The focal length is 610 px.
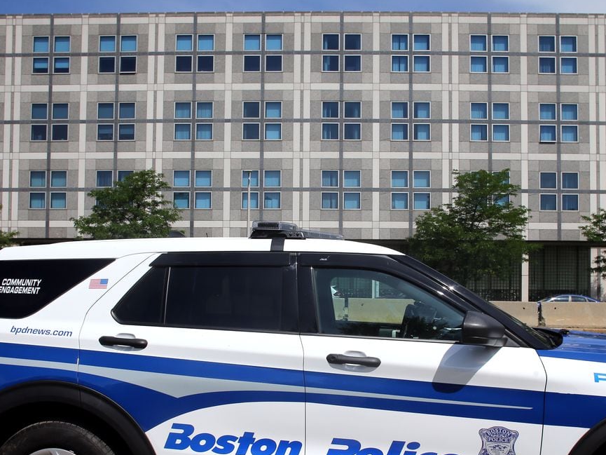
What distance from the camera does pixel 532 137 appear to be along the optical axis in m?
39.7

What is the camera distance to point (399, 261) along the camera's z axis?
3.53 metres

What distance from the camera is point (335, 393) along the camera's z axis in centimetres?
319

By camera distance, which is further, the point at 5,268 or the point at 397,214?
the point at 397,214

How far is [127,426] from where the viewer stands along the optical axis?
3301mm

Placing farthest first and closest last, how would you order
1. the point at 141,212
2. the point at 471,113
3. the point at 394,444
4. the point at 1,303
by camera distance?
the point at 471,113, the point at 141,212, the point at 1,303, the point at 394,444

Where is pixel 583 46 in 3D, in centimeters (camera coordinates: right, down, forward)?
(1847, -1190, 3971)

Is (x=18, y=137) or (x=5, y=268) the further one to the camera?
(x=18, y=137)

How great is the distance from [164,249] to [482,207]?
101 ft

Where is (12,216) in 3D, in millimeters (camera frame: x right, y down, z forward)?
(-19155, -738, 41610)

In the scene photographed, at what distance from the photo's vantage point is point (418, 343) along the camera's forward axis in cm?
329

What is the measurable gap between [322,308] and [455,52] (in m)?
39.8

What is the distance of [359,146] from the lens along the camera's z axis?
132 feet

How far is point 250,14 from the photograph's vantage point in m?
40.8

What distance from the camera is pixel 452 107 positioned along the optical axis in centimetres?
3994

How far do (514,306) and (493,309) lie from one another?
16.3 meters

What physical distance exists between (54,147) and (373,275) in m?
42.0

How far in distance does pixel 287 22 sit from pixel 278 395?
40071 mm

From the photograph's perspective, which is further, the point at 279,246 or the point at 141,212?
the point at 141,212

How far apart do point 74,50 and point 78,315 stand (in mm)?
42526

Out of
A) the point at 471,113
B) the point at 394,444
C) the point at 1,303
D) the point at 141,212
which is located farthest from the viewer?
the point at 471,113

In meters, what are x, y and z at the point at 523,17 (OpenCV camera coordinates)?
(14.57, -13.86, 39.96)

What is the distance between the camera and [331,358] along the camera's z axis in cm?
322
